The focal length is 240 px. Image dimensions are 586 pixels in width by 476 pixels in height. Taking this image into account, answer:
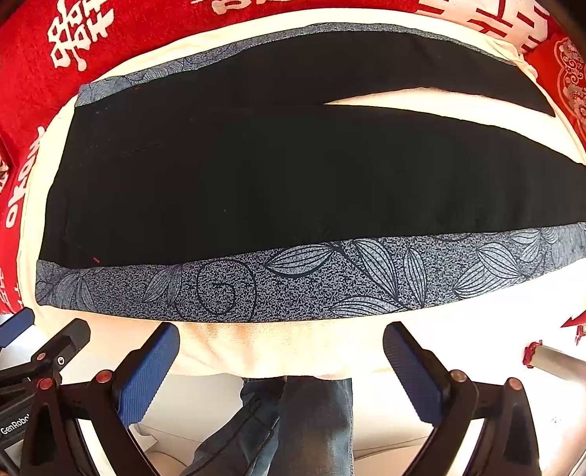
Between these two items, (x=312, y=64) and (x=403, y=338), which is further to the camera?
(x=312, y=64)

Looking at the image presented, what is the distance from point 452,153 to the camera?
20.5cm

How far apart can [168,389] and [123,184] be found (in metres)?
0.799

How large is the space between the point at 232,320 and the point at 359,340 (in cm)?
12.0

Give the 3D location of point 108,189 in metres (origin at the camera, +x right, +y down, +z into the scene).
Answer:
(-0.246, -0.070, 0.253)

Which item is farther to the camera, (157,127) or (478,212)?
(157,127)

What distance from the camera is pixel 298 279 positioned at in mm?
205

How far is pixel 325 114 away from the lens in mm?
229

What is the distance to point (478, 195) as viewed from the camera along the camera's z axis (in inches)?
7.65

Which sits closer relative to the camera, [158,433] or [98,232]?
[98,232]

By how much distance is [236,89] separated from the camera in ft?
0.878

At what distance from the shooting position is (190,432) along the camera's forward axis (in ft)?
2.143

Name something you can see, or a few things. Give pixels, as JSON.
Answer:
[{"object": "patterned blue side band", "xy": [286, 282]}]

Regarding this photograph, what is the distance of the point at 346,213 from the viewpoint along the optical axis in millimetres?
207

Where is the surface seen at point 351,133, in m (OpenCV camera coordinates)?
(0.058, -0.104, 0.219)

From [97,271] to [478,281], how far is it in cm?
43.7

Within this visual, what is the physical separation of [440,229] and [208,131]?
10.52 inches

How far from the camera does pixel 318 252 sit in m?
0.205
